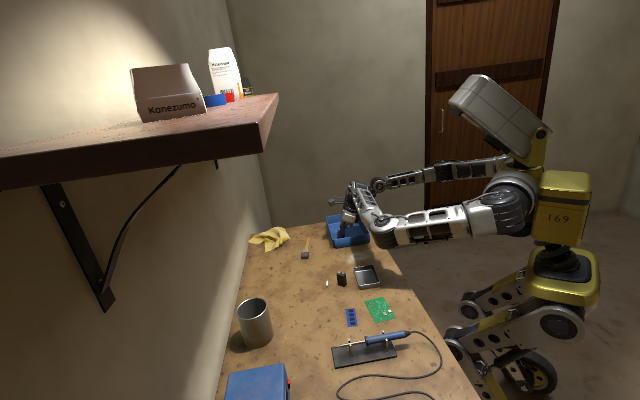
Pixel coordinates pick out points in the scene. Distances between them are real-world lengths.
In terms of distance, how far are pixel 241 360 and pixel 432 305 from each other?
1.479 m

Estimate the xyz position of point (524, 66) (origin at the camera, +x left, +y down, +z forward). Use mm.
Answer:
(-1428, -932, 2071)

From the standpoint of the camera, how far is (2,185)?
0.642ft

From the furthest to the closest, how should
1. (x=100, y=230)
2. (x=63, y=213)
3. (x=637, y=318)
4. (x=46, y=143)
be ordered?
(x=637, y=318) → (x=100, y=230) → (x=63, y=213) → (x=46, y=143)

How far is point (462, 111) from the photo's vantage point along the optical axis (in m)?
0.802

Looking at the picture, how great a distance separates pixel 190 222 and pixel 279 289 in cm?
41.7

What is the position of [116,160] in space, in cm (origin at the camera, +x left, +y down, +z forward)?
(13.6, -2.6, 19.8)

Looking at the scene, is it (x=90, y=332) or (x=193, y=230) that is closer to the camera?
(x=90, y=332)

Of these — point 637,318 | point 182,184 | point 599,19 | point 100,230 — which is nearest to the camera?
point 100,230

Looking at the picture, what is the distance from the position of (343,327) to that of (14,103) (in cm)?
76.2

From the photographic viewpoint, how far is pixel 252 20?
1803 millimetres

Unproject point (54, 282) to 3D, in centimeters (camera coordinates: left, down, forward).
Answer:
(27.0, 8.4, 30.1)

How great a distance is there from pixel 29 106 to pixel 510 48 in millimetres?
2541

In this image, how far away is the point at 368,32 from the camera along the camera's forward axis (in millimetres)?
1899

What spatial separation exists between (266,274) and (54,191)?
80.6 cm

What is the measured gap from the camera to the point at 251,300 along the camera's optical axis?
80.1 cm

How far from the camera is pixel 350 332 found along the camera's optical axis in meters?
0.779

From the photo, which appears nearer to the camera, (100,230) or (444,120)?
(100,230)

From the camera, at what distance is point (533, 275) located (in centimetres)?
90.4

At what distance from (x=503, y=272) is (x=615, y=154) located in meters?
1.479

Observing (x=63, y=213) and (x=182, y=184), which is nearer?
(x=63, y=213)

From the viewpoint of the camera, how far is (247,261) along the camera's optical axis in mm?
1163

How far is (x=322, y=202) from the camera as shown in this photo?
2.287m
